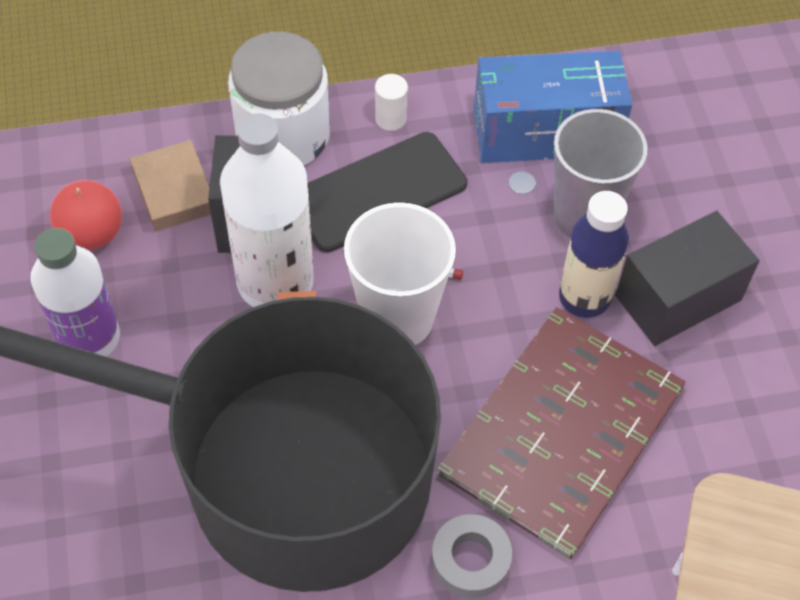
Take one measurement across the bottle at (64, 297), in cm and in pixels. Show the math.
True span ≈ 5.3 cm
Endpoints: (41, 307), (104, 282)
Span in pixels = √((104 - 41)² + (307 - 282)²) = 68 px
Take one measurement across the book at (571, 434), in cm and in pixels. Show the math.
True span ≈ 12.7 cm
Endpoints: (498, 386), (628, 471)
Span in pixels = √((628 - 498)² + (471 - 386)²) = 155 px
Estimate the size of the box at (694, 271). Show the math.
True span ≈ 11.4 cm
Endpoints: (625, 308), (746, 245)
Span in pixels = √((746 - 625)² + (308 - 245)²) = 136 px
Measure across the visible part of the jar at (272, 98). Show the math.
True span ≈ 8.6 cm
Endpoints: (231, 101), (327, 96)
Span in pixels = √((327 - 231)² + (101 - 96)²) = 96 px
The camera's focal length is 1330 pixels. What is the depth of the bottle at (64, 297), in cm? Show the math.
Depth = focal length · true span / span in pixels = 1330 · 5.3 / 68 = 103.7 cm
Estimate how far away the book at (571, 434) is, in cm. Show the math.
Depth = focal length · true span / span in pixels = 1330 · 12.7 / 155 = 109.0 cm
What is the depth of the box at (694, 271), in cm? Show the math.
Depth = focal length · true span / span in pixels = 1330 · 11.4 / 136 = 111.5 cm
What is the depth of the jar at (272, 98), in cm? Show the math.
Depth = focal length · true span / span in pixels = 1330 · 8.6 / 96 = 119.1 cm
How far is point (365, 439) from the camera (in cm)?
109.0
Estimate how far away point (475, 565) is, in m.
1.040
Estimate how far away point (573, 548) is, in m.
1.036
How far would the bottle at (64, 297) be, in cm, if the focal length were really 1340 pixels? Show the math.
Depth = focal length · true span / span in pixels = 1340 · 5.3 / 68 = 104.4 cm
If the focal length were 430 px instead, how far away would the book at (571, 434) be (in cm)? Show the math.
Depth = focal length · true span / span in pixels = 430 · 12.7 / 155 = 35.2 cm
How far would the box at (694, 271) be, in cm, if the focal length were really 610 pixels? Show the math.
Depth = focal length · true span / span in pixels = 610 · 11.4 / 136 = 51.1 cm
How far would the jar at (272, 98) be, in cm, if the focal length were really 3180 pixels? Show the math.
Depth = focal length · true span / span in pixels = 3180 · 8.6 / 96 = 284.9 cm
